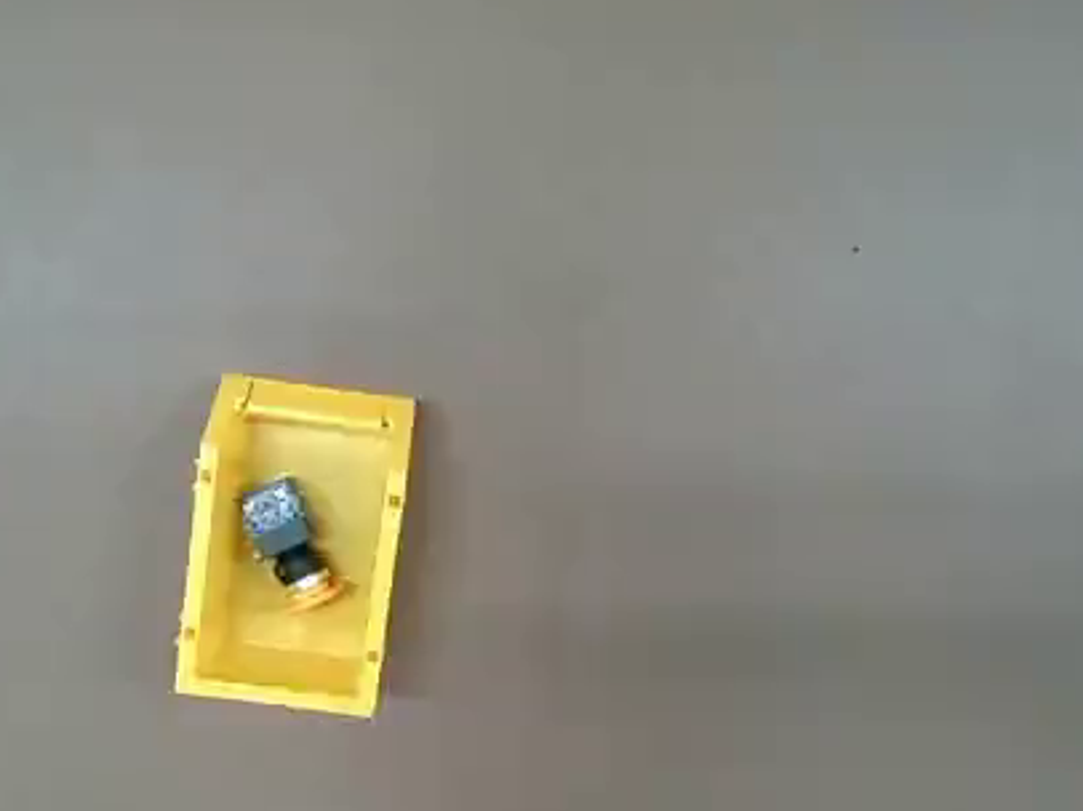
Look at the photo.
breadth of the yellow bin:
0.116 metres
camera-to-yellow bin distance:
0.633 metres
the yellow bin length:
0.184 metres
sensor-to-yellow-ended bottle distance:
0.613 metres
